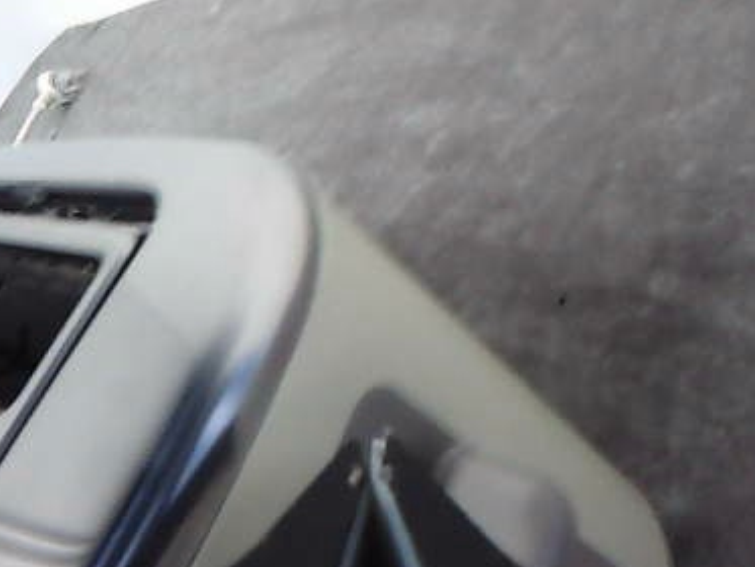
Question: What planar move lines the claw up with the toaster at x=110, y=345, no forward motion in cm? Leave out the unit. Count left and up as positive.
Answer: [4.9, 0.2]

Question: 3 centimeters forward along the gripper axis — would that still leave it short of the toaster at x=110, y=345?
Answer: Yes.

